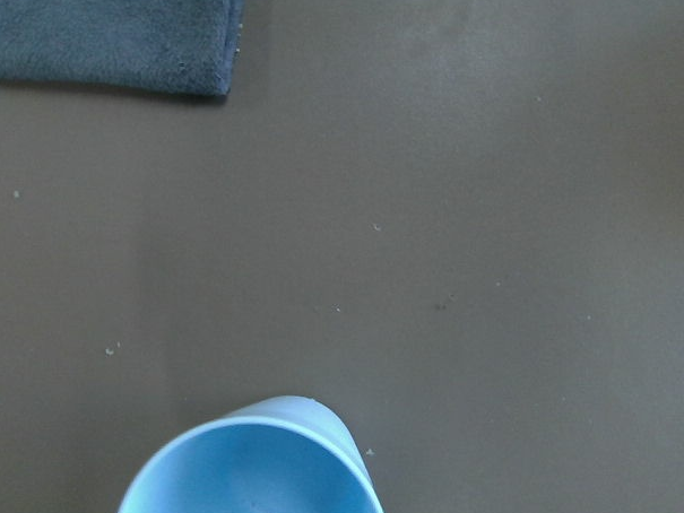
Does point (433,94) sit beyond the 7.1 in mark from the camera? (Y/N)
Y.

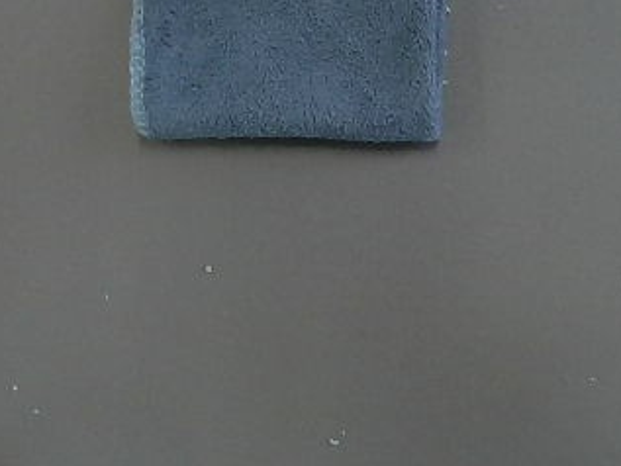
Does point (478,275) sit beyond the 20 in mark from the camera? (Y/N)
N.

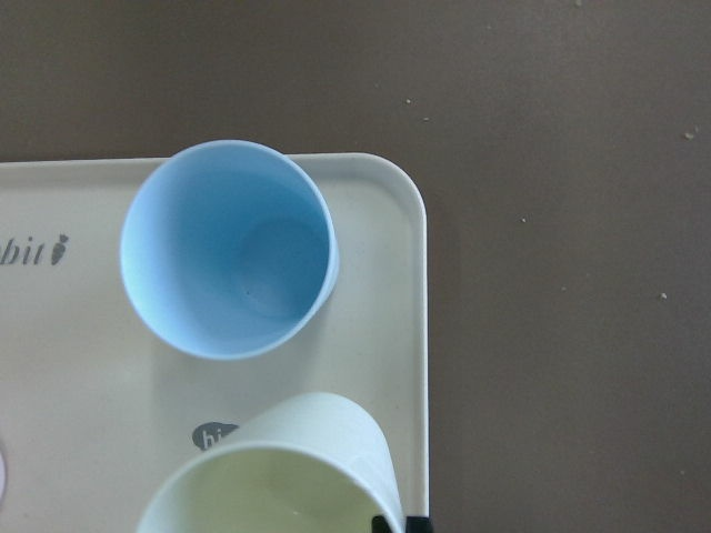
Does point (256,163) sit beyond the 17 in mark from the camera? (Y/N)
N.

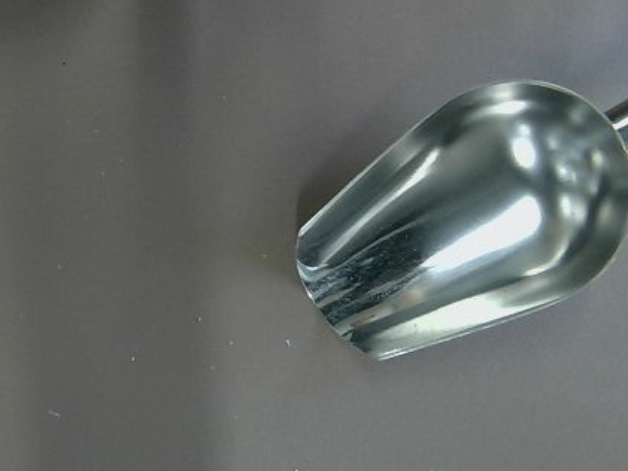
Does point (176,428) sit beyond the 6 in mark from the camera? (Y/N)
Y.

